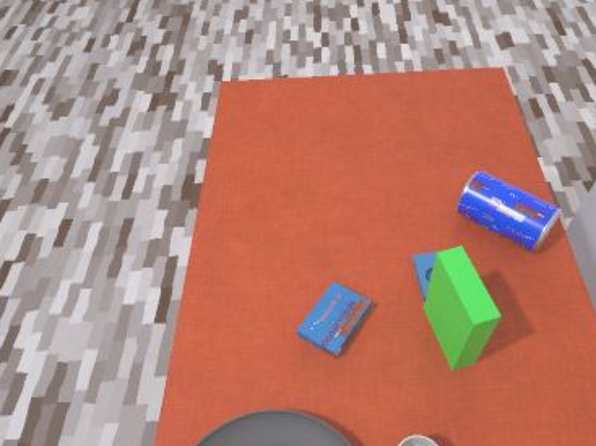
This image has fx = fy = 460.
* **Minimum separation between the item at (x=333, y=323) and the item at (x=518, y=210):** 18.7 cm
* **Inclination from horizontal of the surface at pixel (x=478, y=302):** 0°
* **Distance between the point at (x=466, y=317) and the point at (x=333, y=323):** 17.4 cm
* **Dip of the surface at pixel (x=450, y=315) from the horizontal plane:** 90°
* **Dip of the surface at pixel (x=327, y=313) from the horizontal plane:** 0°
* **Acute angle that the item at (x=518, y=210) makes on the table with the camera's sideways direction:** 42°
